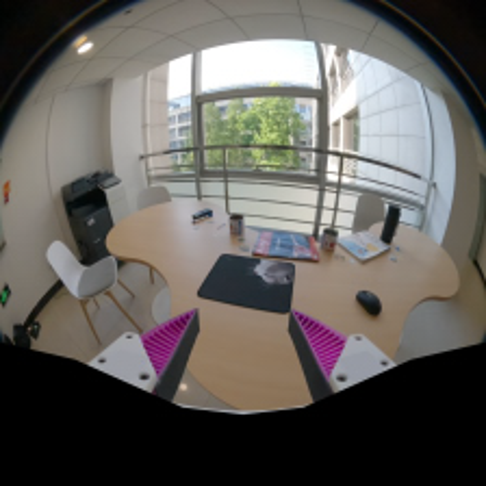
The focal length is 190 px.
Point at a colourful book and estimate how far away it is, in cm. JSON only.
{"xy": [285, 246], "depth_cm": 82.6}
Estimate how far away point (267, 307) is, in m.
0.54
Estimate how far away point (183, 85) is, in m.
1.96
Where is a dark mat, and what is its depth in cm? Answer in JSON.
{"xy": [246, 283], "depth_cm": 63.0}
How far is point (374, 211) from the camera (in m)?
1.42
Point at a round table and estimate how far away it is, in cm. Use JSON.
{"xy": [207, 348], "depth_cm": 41.9}
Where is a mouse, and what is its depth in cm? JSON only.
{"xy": [369, 302], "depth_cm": 47.5}
